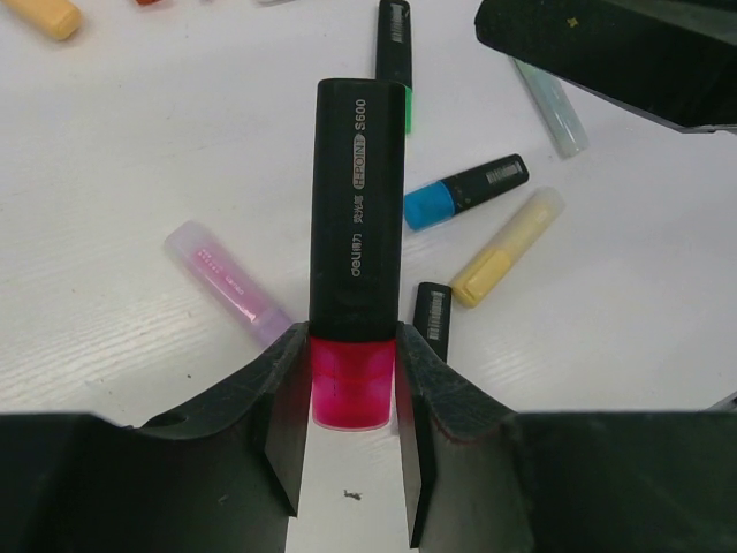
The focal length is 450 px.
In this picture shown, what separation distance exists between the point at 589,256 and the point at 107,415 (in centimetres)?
35.3

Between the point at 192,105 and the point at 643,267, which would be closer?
the point at 192,105

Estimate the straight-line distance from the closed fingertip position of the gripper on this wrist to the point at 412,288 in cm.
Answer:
16.9

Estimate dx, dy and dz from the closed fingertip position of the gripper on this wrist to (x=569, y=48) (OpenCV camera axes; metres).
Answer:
(0.073, -0.096, 0.002)

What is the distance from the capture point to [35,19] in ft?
0.855

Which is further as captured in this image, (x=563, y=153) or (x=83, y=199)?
(x=563, y=153)

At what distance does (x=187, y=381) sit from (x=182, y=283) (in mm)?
59

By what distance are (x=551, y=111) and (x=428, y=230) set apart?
14.6 centimetres

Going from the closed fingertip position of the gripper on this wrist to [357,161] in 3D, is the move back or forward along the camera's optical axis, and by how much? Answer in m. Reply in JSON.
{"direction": "back", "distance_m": 0.026}

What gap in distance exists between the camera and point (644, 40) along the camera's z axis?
14.4 cm

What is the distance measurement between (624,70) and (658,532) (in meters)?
0.162

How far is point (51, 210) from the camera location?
0.858 ft

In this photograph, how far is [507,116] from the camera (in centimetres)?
35.5

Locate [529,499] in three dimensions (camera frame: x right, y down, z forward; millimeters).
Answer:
(11, 15, 32)

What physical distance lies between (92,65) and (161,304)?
15.7 centimetres

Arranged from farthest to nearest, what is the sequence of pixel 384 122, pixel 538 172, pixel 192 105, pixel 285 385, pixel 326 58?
pixel 538 172, pixel 326 58, pixel 192 105, pixel 384 122, pixel 285 385

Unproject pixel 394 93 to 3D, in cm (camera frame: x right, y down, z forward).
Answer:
(0.6, -5.1, 12.1)

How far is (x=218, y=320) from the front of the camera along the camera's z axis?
27.8 centimetres

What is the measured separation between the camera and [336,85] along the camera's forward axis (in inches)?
4.74

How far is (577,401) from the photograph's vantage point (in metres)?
0.337

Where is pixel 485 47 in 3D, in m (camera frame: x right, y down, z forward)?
(0.091, -0.189, 0.359)

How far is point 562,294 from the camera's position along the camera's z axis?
0.346 metres

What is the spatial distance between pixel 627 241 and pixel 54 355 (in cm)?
41.5

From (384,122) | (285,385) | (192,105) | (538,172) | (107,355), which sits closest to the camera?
(285,385)

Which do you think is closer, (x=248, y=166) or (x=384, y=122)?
(x=384, y=122)

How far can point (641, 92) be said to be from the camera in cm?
15.0

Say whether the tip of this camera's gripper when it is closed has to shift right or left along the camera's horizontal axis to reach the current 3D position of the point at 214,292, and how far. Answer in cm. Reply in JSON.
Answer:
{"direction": "left", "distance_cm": 8.8}
